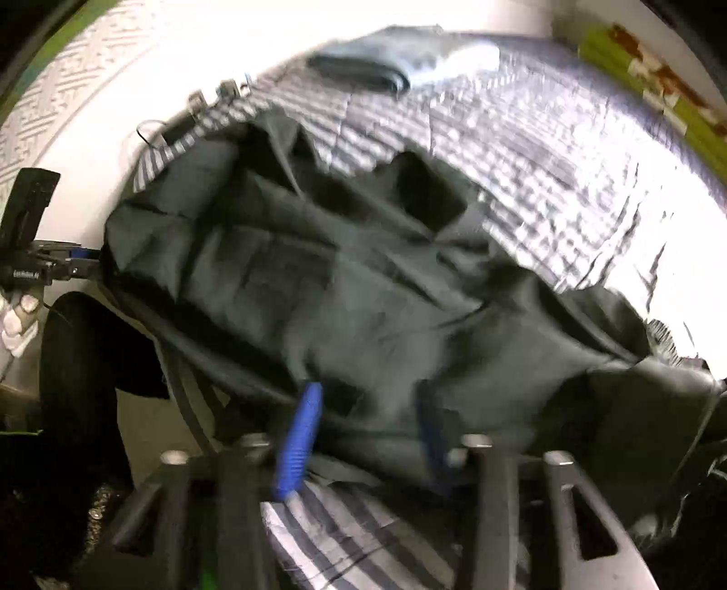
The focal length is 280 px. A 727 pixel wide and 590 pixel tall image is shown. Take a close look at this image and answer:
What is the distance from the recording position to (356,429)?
13.5 centimetres

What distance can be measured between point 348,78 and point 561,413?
504 mm

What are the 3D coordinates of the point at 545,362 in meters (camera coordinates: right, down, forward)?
(0.109, 0.030, 0.142)

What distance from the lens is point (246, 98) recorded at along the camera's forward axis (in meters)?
0.379

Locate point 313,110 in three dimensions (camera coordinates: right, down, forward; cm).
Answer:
(-7.2, -28.3, 31.1)

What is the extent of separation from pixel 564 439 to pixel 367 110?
398mm

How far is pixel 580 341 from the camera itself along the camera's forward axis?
0.146m

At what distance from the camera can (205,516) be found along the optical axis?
0.050m

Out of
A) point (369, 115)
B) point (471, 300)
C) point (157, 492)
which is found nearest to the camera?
point (157, 492)

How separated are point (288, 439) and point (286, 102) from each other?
0.469 meters

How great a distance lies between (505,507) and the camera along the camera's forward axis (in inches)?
1.75

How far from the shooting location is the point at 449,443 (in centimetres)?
7.0

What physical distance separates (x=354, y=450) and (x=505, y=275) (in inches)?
5.70

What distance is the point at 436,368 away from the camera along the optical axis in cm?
15.0

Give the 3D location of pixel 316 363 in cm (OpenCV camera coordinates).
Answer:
(-2.5, 2.6, 14.0)

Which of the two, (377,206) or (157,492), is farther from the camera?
(377,206)

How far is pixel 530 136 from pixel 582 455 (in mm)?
342

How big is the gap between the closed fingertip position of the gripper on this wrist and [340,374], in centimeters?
1.8

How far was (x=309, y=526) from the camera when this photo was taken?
0.136m

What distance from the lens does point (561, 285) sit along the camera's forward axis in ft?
0.584

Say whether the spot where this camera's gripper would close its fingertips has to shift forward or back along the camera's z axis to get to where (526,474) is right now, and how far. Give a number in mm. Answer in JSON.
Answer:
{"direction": "back", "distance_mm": 72}

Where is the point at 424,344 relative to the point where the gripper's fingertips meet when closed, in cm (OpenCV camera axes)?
(3.2, -1.9, 2.3)

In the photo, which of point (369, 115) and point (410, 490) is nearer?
point (410, 490)

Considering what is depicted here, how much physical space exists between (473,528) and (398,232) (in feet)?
0.556

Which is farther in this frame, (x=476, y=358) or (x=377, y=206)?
(x=377, y=206)

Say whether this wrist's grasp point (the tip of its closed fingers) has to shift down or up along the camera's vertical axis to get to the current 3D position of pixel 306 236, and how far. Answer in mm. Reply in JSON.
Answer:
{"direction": "up", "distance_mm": 85}

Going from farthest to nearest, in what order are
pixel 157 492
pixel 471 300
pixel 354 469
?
pixel 471 300, pixel 354 469, pixel 157 492
